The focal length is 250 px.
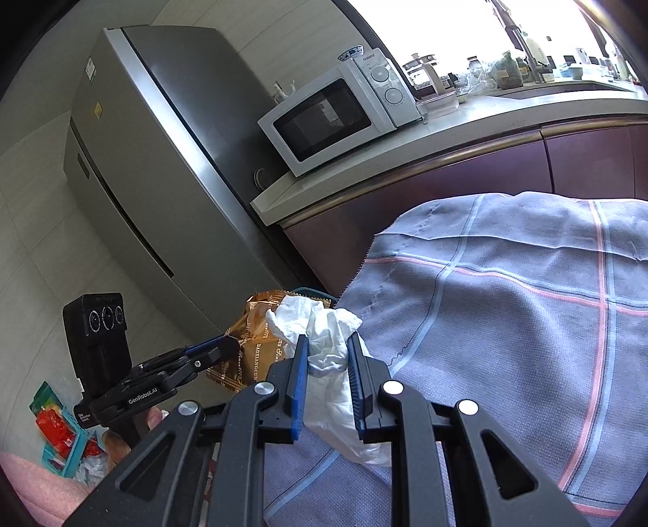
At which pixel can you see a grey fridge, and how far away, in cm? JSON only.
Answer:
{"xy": [134, 142], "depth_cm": 48.7}

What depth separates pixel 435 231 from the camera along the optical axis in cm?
27.7

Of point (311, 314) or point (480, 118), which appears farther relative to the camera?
point (480, 118)

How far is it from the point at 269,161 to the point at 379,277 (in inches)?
27.61

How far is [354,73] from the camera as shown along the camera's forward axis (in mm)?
471

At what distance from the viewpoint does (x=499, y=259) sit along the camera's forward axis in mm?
193

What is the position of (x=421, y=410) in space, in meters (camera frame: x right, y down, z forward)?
(0.029, 0.039, 0.063)

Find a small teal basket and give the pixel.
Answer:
(73,457)

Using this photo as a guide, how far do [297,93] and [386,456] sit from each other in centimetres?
80.0

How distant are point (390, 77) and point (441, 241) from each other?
1.780ft

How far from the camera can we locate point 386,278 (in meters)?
0.273

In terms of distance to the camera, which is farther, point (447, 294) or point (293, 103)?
point (293, 103)

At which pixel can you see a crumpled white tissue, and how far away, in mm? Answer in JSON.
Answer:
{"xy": [319, 336], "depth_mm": 112}

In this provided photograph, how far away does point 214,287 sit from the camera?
2.675ft

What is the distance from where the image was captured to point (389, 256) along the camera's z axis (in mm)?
287

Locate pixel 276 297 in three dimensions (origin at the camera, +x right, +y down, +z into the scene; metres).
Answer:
(-0.042, 0.015, 0.214)

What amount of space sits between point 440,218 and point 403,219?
2.55 inches

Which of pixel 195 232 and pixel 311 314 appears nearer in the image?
pixel 311 314

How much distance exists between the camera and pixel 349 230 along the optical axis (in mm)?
613

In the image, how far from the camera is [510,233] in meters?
0.200
